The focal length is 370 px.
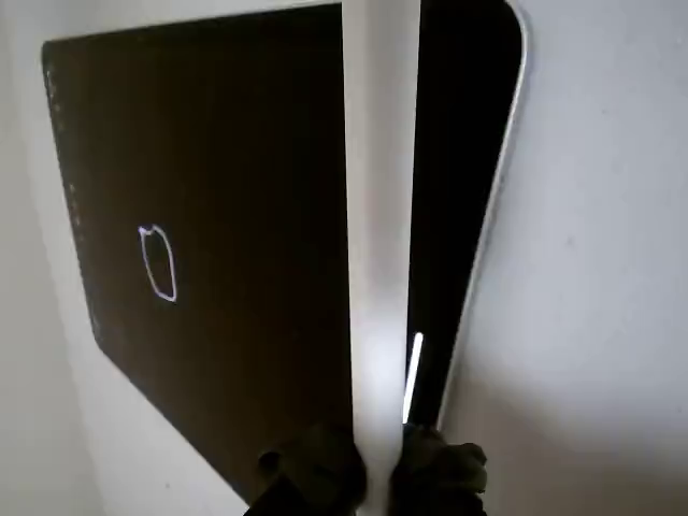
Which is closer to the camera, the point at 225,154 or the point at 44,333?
the point at 225,154

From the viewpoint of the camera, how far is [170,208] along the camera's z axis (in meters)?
0.17

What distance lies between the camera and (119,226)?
218 mm

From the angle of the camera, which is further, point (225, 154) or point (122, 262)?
point (122, 262)

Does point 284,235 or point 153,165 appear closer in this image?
point 284,235

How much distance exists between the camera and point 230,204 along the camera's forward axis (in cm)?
13.6

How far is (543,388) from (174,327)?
0.17m

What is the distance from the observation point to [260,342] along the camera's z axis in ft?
0.48

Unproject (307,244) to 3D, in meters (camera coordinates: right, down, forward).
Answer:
(-0.002, -0.011, 0.113)

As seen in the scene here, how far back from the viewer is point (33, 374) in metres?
0.39

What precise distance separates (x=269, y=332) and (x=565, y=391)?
0.09 meters

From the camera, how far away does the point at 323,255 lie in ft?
0.36

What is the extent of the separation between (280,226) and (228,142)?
35 millimetres

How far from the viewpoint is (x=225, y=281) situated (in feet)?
0.50

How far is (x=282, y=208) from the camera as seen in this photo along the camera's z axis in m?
0.12

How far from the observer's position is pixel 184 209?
160mm

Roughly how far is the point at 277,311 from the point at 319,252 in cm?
3.3

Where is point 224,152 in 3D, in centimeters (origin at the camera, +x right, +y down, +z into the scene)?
(-3.1, -4.6, 13.0)

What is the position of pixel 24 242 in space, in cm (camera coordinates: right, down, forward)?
(-27.7, -3.8, 35.7)

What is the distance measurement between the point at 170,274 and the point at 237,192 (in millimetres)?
78

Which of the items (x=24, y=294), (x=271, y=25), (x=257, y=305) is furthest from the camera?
(x=24, y=294)

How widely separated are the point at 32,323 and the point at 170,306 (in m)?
0.28

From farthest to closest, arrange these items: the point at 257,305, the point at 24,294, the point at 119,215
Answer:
the point at 24,294, the point at 119,215, the point at 257,305
